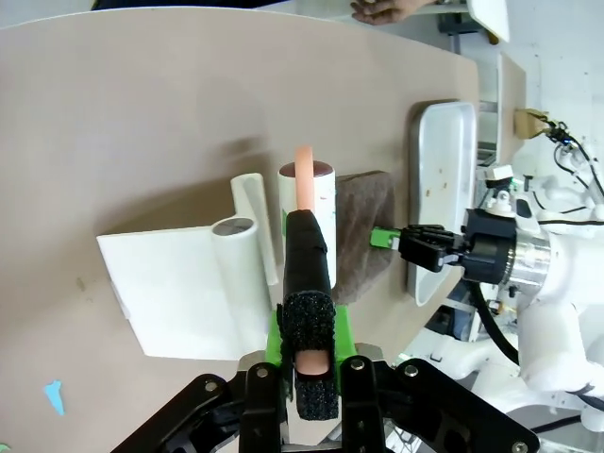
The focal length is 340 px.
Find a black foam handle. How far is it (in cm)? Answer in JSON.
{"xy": [307, 273], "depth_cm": 13.5}
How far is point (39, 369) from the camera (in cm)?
17.1
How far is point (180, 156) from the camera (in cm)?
22.9
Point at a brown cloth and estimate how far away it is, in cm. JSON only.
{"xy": [365, 193], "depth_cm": 40.8}
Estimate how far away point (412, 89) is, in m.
0.472
